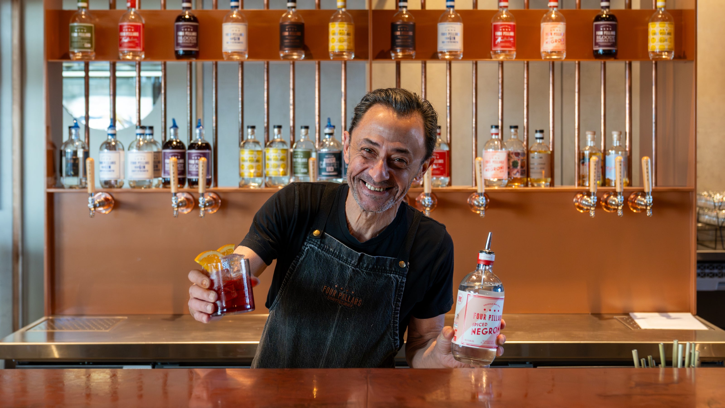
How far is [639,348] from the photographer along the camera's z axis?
220 cm

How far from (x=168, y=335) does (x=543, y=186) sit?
162 centimetres

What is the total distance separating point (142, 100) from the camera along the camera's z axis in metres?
3.80

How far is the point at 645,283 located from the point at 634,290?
54mm

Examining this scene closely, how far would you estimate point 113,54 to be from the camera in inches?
103

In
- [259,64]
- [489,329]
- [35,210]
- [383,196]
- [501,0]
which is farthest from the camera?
[259,64]

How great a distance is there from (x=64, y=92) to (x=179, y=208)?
1.80m

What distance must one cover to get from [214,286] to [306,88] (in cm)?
278

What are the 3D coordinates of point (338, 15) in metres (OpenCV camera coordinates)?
(-0.10, -0.77, 2.52)

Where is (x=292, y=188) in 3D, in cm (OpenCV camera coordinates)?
(-18, -4, 161)

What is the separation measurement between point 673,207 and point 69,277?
8.52 feet

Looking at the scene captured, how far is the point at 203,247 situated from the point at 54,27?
111 cm

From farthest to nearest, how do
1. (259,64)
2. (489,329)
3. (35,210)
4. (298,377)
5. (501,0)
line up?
1. (259,64)
2. (35,210)
3. (501,0)
4. (489,329)
5. (298,377)

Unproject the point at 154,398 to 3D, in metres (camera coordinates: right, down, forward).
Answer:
(-0.28, 0.26, 0.83)

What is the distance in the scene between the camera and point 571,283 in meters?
2.64

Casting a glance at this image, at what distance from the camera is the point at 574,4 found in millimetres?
3754

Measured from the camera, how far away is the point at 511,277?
264 centimetres

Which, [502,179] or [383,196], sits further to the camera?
[502,179]

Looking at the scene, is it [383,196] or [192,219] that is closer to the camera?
[383,196]

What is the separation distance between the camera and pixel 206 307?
48.1 inches

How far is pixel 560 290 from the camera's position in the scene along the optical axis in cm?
264

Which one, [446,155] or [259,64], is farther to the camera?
[259,64]

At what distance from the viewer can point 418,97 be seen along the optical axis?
148 cm
